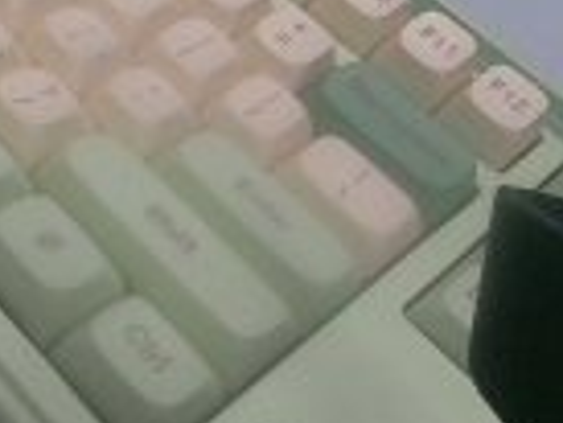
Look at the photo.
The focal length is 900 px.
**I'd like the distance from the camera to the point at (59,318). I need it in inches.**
5

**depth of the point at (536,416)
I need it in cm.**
10

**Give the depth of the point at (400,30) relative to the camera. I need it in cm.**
20

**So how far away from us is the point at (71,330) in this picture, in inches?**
5

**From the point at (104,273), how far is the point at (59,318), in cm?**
1

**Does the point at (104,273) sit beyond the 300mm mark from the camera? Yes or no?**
No.

